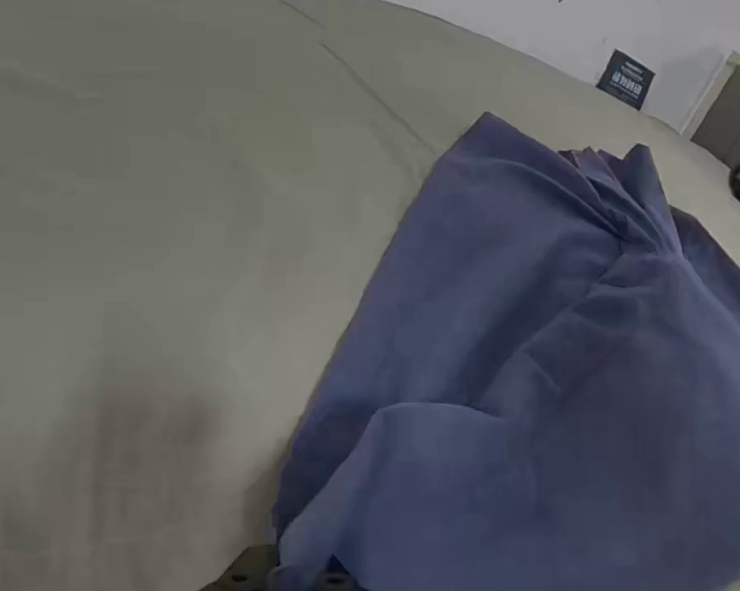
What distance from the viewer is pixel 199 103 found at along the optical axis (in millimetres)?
304

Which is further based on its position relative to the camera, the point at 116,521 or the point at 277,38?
the point at 277,38

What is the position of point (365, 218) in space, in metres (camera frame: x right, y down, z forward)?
(-0.002, -0.045, 0.269)

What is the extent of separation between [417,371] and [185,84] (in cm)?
28.1

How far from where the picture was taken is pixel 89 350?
0.511 ft

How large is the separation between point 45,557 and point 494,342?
21.0 cm

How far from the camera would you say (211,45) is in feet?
1.305

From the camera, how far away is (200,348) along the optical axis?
175 millimetres

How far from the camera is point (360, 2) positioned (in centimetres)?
84.4

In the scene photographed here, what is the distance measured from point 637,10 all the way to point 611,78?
220 millimetres

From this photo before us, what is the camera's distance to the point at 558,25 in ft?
3.426

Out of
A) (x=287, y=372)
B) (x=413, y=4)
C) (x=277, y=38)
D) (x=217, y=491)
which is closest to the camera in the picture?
(x=217, y=491)

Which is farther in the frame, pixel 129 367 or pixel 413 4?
pixel 413 4

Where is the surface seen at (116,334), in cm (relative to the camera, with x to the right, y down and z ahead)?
(-9.8, 1.4, 16.4)

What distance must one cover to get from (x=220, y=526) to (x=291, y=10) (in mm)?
681

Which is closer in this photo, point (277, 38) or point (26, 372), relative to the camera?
point (26, 372)

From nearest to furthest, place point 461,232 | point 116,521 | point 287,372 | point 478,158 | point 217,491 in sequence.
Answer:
point 116,521 → point 217,491 → point 287,372 → point 461,232 → point 478,158

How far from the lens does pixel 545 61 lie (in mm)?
1118

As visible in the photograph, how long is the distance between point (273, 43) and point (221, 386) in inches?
16.28

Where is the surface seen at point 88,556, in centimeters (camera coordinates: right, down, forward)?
(-8.5, 8.0, 11.1)

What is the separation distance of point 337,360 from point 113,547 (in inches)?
4.47

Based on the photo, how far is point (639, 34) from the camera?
3.503 ft

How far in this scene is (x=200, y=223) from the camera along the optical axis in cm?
22.1
